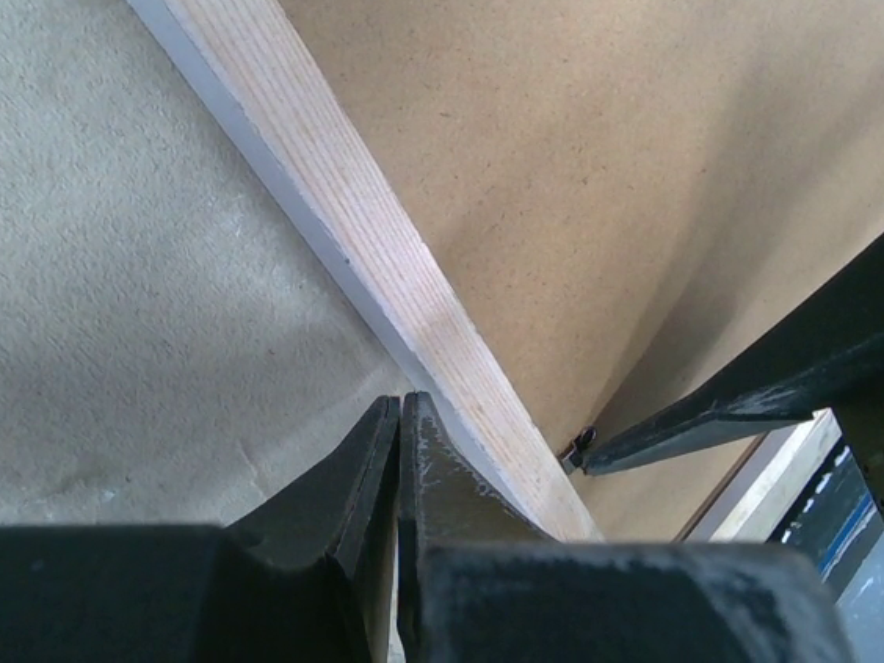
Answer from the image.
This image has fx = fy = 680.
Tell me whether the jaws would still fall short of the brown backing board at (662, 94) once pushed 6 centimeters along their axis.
Yes.
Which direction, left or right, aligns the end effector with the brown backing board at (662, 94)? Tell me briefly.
The brown backing board at (662, 94)? right.
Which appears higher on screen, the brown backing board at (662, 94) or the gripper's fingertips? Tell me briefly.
The brown backing board at (662, 94) is higher in the picture.
